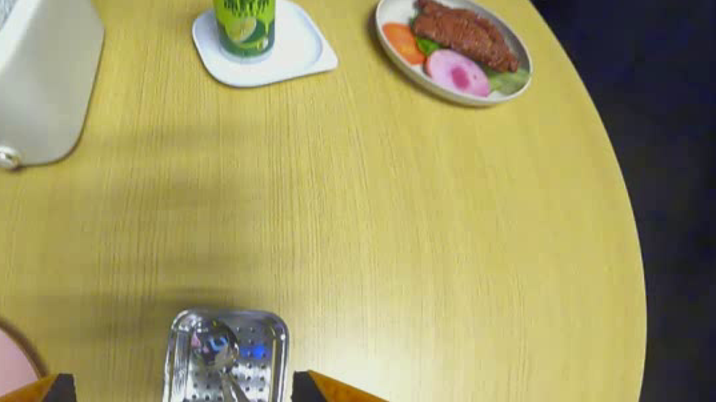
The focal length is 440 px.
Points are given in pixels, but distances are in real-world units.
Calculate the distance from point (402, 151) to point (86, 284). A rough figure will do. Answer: 13 inches
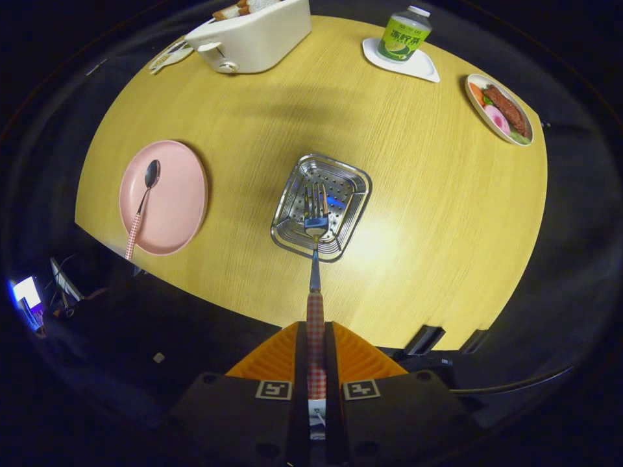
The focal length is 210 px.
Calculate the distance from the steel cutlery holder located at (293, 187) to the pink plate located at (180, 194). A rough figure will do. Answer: 7 inches
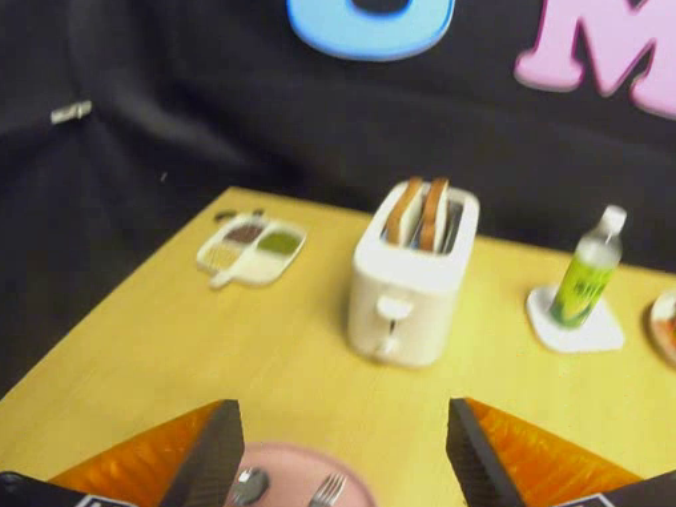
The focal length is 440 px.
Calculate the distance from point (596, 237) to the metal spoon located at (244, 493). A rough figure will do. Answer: 21 inches
